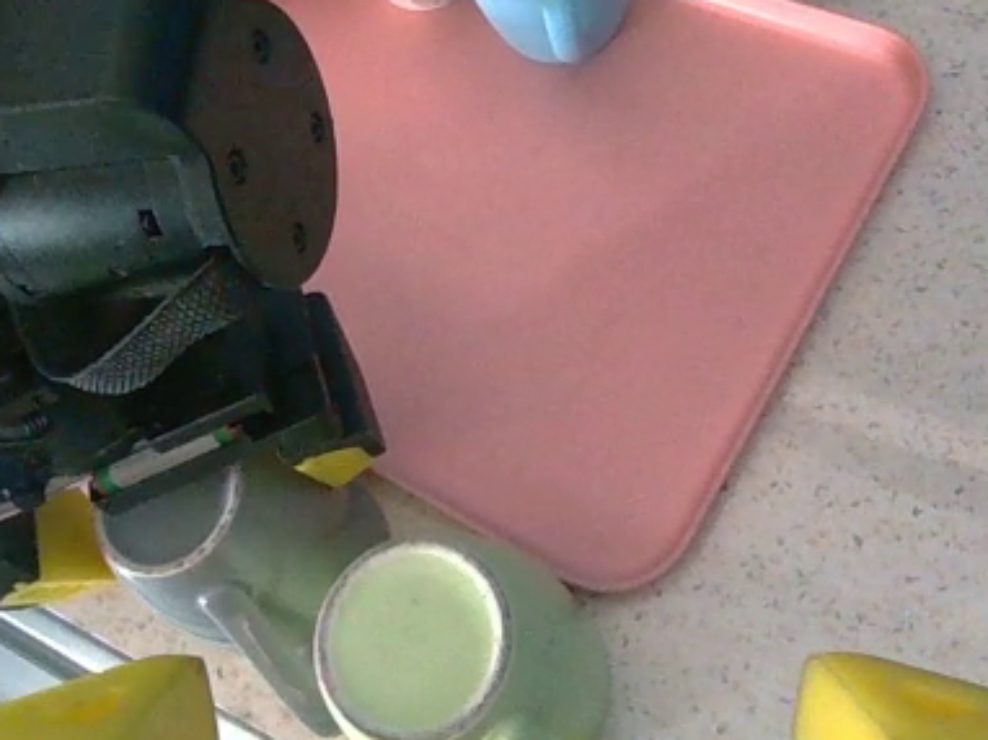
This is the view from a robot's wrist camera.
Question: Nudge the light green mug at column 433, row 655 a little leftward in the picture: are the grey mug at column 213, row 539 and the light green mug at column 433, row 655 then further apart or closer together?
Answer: closer together

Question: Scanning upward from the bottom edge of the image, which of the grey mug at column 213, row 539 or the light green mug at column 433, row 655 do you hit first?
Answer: the light green mug

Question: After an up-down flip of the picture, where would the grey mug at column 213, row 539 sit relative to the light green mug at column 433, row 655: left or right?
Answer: left

